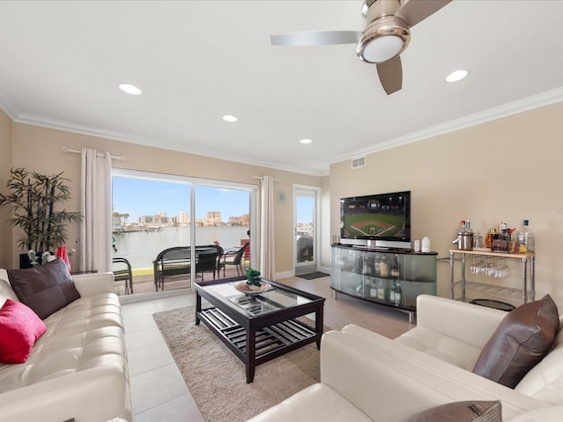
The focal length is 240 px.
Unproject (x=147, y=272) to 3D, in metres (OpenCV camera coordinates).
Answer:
(-2.18, 1.00, 3.90)

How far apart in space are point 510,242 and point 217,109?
3.41 meters

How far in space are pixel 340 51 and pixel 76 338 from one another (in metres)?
2.68

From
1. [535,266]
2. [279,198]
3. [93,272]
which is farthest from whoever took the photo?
[279,198]

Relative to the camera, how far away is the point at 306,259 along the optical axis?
19.1 ft

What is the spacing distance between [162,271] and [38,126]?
8.30ft

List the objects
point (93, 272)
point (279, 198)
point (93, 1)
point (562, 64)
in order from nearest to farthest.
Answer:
point (93, 1) → point (562, 64) → point (93, 272) → point (279, 198)

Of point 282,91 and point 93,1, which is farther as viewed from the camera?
point 282,91

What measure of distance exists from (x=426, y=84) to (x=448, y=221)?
5.93ft

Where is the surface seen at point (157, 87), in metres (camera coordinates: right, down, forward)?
(-1.16, -1.15, 2.24)

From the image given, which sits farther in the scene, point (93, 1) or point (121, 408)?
point (93, 1)

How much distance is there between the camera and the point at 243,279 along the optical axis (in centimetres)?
312

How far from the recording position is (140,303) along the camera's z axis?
3533mm

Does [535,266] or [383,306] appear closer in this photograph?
[535,266]

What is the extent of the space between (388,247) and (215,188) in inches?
122

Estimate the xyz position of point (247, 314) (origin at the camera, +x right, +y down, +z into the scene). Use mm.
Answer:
(-279, 853, 1980)

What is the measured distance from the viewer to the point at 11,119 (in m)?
2.78

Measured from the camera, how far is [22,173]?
2584 mm

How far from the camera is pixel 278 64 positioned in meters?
1.92

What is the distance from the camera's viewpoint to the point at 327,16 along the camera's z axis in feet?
4.84

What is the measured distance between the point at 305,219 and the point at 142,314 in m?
3.75

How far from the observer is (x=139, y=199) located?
3810 millimetres

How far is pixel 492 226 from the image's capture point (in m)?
2.80
